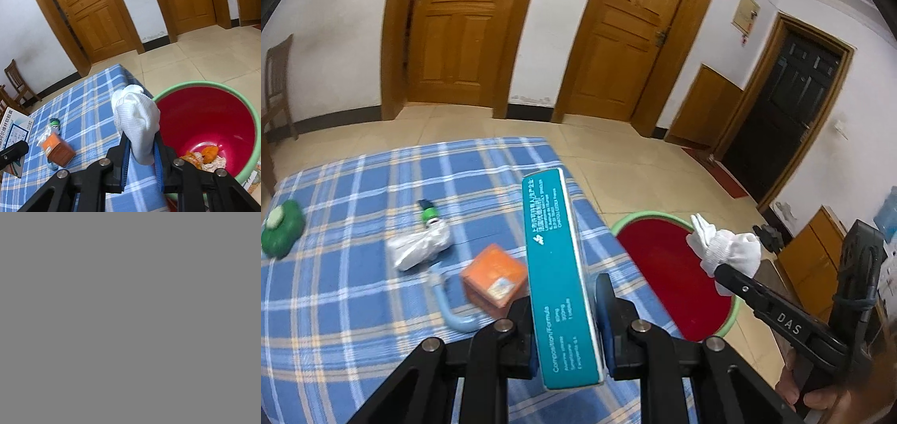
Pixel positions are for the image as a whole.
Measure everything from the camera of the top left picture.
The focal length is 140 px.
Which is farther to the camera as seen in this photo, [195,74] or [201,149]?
[195,74]

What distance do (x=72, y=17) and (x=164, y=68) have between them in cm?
154.3

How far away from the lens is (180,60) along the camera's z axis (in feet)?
4.325

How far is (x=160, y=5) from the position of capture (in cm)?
132.2

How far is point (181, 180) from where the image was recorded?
66 mm

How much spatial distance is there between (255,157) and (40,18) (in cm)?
219.2

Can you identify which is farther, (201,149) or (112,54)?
(112,54)

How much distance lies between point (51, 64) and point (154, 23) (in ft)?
5.126

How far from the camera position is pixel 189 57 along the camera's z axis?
1.304 metres

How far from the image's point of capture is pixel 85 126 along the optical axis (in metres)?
0.313

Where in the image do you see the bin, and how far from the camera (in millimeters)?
[258, 124], 155 millimeters

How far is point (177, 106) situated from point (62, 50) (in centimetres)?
187.7

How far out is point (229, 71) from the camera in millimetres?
952

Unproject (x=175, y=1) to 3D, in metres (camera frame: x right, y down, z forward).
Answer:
(0.575, -1.382, 1.446)

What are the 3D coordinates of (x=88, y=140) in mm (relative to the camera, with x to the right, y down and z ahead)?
(-87, 72, 278)

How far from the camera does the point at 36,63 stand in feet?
5.854

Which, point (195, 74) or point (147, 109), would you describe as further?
point (195, 74)

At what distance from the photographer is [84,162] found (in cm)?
24.3
